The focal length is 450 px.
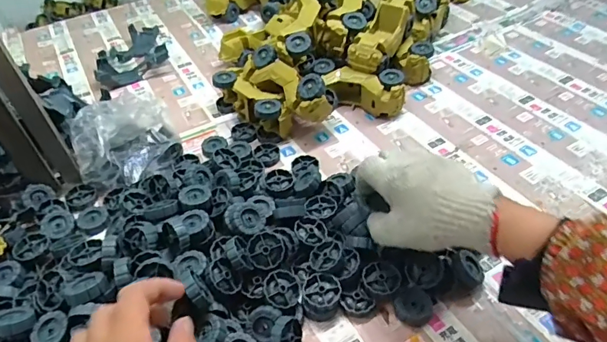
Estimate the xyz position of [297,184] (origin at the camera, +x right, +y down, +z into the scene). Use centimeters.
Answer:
(-0.8, 1.7, 57.8)

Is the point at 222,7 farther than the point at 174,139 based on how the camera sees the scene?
Yes

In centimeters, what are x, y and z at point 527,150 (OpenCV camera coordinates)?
(31.2, -2.9, 62.4)

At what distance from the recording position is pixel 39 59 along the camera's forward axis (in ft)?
2.95

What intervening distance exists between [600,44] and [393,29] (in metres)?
0.37

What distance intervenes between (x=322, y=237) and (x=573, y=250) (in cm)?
26.2

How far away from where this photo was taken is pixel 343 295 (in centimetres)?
47.6

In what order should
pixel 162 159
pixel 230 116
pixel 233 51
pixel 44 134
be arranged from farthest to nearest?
pixel 233 51 → pixel 230 116 → pixel 162 159 → pixel 44 134

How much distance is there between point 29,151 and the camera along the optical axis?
1.909 feet

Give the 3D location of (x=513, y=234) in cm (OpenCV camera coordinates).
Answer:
(17.3, 5.3, 37.0)

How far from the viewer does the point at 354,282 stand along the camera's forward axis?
47.9 cm

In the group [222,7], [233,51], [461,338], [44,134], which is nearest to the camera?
[461,338]

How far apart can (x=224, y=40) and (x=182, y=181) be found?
0.35 metres

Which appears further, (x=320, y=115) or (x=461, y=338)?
(x=320, y=115)

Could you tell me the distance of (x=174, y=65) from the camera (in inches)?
33.75

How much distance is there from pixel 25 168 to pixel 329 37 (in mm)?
481

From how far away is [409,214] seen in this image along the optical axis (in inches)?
16.10

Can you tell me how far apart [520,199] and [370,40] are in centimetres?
31.0

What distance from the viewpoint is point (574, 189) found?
0.56m

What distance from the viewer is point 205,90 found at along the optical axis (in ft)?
2.59

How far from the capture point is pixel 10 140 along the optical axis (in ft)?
1.83

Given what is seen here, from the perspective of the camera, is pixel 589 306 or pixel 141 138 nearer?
pixel 589 306

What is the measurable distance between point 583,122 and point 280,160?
0.44m
